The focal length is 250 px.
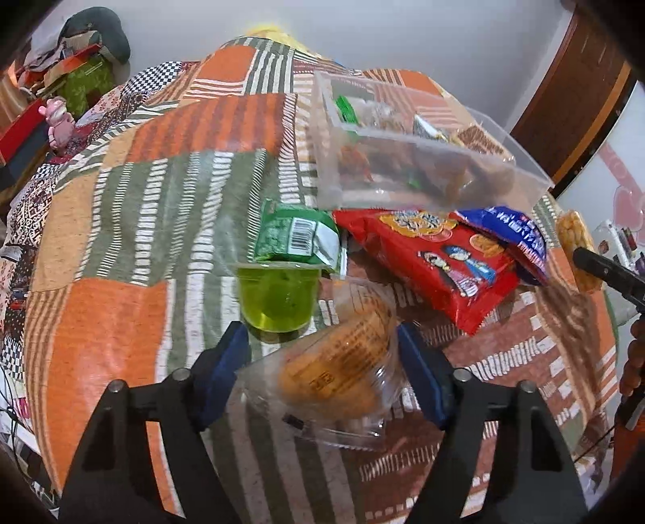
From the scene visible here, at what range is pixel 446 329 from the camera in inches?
5.70

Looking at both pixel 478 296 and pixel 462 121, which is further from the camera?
pixel 462 121

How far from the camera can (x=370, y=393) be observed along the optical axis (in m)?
0.10

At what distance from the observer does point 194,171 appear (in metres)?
0.19

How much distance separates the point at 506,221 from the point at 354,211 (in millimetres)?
122

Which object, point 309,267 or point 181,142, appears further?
point 181,142

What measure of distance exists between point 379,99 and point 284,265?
0.24m

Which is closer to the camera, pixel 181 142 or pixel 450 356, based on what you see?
pixel 450 356

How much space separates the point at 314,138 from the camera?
0.23 meters

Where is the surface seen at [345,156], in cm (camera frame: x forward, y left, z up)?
(15.3, -1.4, 6.8)

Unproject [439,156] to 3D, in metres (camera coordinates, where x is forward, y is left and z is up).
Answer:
(0.155, -0.084, 0.075)

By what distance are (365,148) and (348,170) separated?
0.071 feet

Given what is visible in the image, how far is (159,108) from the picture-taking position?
32.4cm

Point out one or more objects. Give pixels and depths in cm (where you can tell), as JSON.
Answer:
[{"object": "green jelly cup", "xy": [276, 298], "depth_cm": 12.7}, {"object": "red snack bag", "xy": [435, 258], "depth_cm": 12.6}, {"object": "clear-wrapped orange cake", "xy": [337, 371]}, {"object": "green packet", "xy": [298, 237], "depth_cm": 16.0}, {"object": "clear plastic bin", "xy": [419, 161]}, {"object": "pink toy", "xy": [61, 121]}]

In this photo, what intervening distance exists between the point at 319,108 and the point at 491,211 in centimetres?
18.2

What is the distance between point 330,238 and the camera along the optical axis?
0.16 metres

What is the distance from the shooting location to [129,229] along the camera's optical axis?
6.37 inches

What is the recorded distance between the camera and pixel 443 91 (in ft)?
1.74
